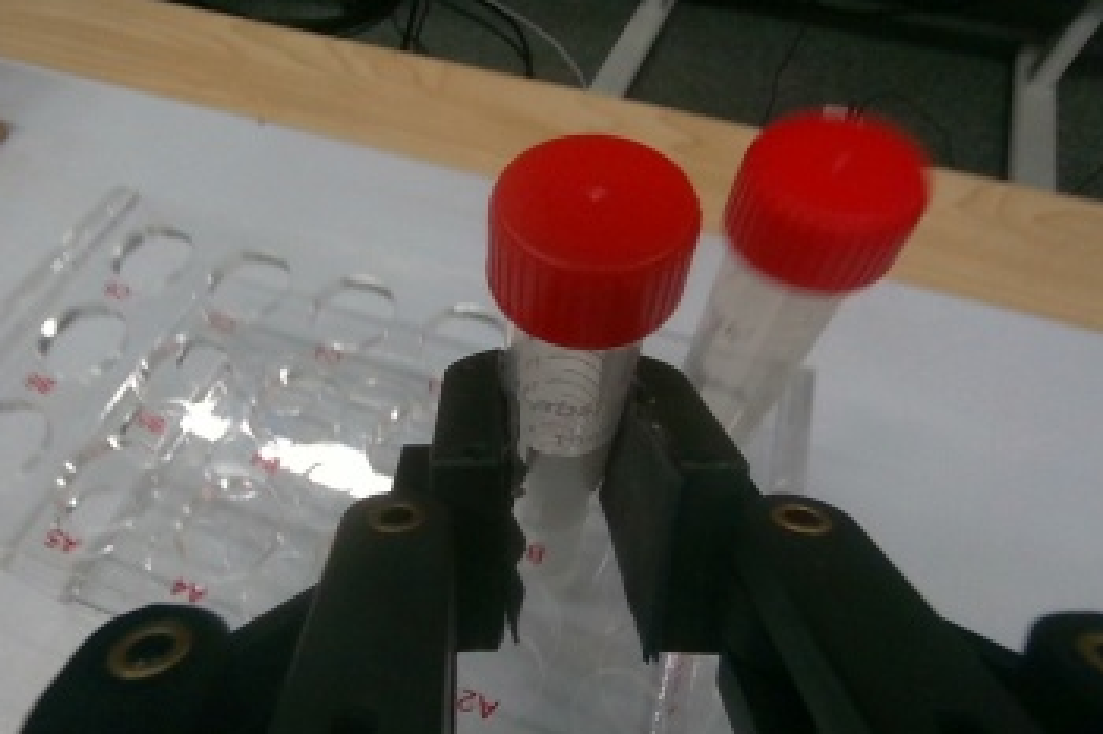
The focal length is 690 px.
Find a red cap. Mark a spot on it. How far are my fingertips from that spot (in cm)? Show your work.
Where the fingertips would meet: at (544, 413), depth ≈ 11.2 cm
Red cap: at (597, 206), depth ≈ 5.1 cm
Ahead = object depth - fingertip depth = 5.1 - 11.2 = -6.1 cm
Right of the fingertips ≈ -0.1 cm
Down from the fingertips ≈ -1.9 cm
Distance = √(ahead² + right² + down²) = √((-6.1)² + (-0.1)² + (-1.9)²) = 6.4 cm
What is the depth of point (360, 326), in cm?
13.7
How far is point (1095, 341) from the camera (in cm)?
22.0
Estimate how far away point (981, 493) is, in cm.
19.0
